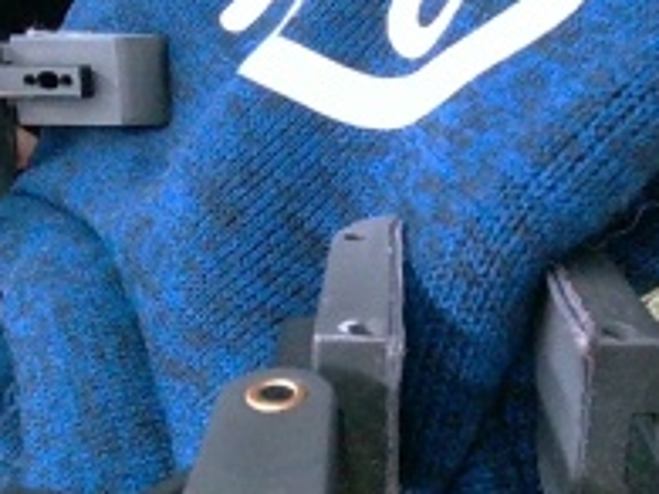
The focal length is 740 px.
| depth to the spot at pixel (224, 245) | 115 mm |
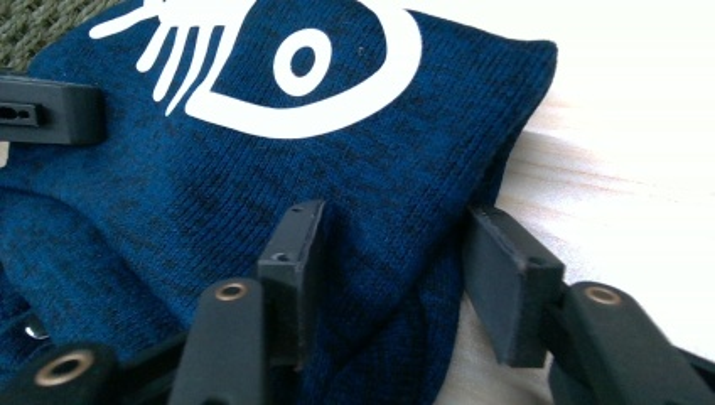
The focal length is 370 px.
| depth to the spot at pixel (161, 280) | 92 mm |
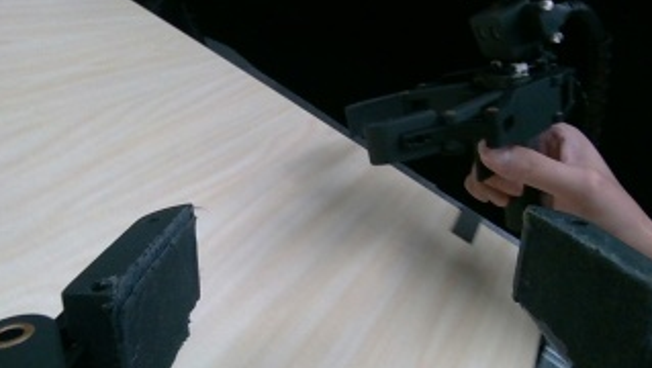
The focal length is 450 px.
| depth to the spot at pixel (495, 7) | 278 mm |
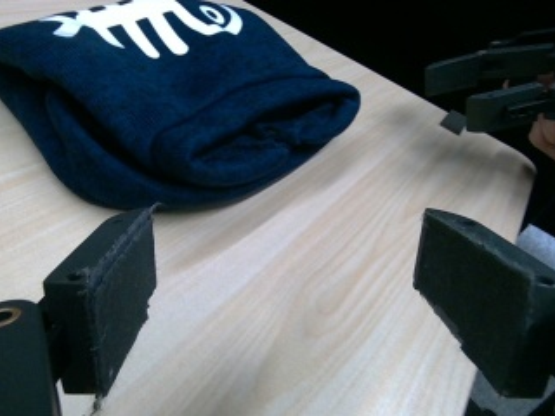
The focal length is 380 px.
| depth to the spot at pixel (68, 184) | 179 mm |
